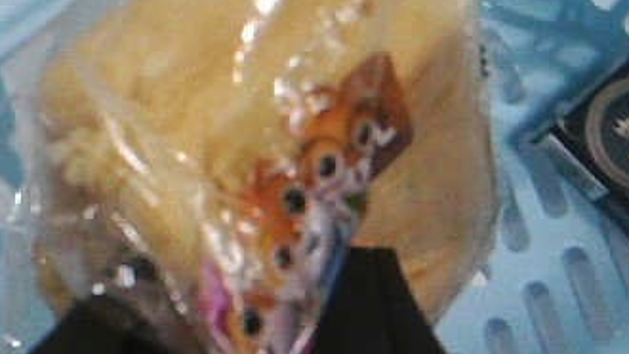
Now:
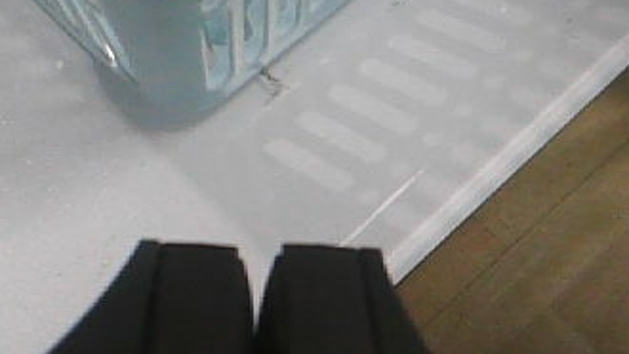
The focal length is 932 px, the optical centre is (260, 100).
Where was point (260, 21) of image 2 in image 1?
out of view
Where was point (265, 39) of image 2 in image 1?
out of view
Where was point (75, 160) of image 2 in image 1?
out of view
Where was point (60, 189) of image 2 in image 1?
out of view
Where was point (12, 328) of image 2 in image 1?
out of view
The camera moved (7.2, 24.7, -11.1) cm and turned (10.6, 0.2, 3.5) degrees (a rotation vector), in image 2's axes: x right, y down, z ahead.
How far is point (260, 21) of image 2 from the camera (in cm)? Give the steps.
Same point in image 1: out of view, so can't triangulate
Depth ≈ 37.6 cm
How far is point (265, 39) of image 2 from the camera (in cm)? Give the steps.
Same point in image 1: out of view, so can't triangulate
Depth ≈ 39.3 cm
